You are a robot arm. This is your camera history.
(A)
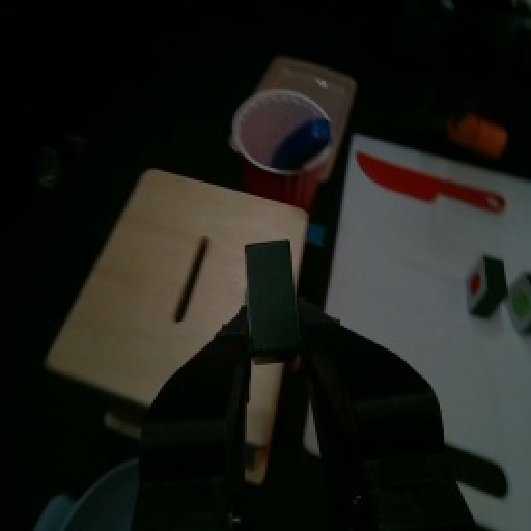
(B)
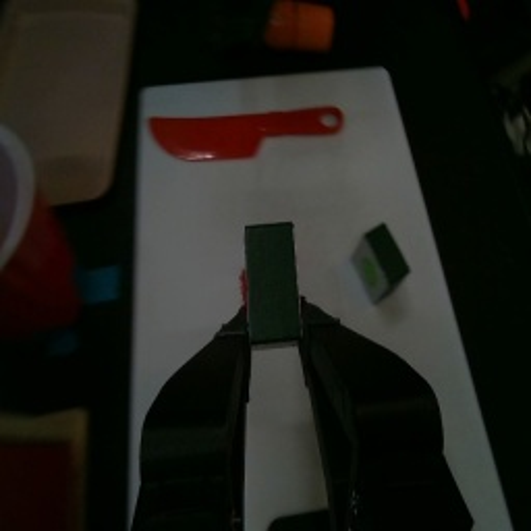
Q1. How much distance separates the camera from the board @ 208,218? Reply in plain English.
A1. About 29.8 cm from the camera.

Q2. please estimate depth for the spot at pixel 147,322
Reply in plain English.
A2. The spot at pixel 147,322 sits about 27.2 cm away.

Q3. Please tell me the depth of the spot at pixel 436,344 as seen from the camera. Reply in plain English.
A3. I'd say 27.3 cm.

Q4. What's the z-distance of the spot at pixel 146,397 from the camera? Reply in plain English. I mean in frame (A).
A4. Approximately 19.7 cm.

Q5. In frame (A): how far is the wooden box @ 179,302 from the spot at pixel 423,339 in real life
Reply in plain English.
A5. About 24.8 cm, straight-line.

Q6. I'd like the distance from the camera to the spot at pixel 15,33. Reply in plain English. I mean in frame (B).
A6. The spot at pixel 15,33 sits about 34.8 cm away.

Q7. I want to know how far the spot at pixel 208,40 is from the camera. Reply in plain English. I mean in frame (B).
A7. 35.6 cm.

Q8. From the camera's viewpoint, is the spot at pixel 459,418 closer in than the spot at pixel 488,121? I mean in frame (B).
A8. yes

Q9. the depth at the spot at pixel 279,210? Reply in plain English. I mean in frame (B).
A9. 30.3 cm, roughly.

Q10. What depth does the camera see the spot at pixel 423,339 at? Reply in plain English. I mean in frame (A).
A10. I'd estimate 33.2 cm.

